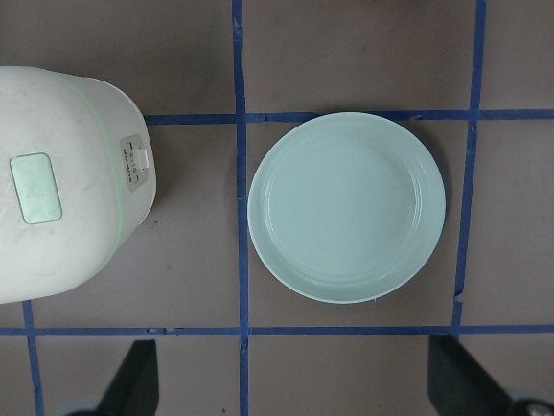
Suppose the cooker moved straight down the image without any sideways drift. Would it end up in the left half of the frame?
A: yes
B: no
A: yes
Measuring each object's horizontal distance from the right edge of the image, which is closer, the small latch button at 140,160 or the cooker?
A: the cooker
B: the small latch button
B: the small latch button
For the small latch button at 140,160 to switch to the other side of the gripper, must it move right or left in the camera's view?
A: left
B: right
B: right
